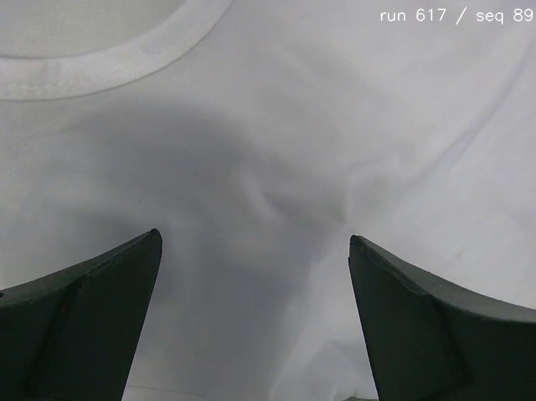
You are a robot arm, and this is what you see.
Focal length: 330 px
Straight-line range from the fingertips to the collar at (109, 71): 4 inches.
